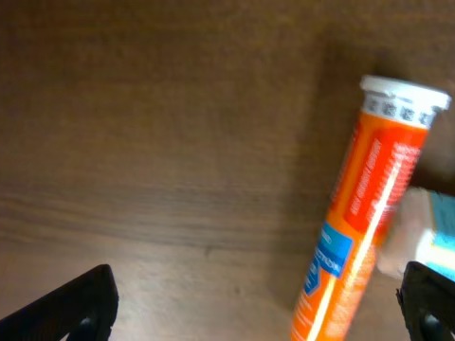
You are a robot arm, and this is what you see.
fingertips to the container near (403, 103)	5 cm to the right, 4 cm up and 4 cm forward.
